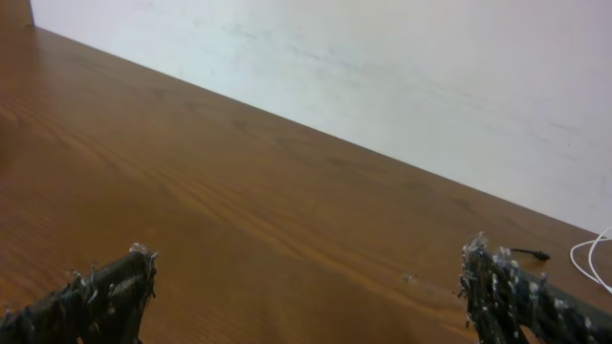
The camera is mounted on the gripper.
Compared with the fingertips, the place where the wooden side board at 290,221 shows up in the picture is higher.
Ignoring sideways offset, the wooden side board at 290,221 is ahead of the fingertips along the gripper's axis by 9.9in.
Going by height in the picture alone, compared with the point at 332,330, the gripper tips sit higher.
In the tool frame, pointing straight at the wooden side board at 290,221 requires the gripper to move down.
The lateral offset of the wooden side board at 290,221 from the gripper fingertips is 0.7in to the left.
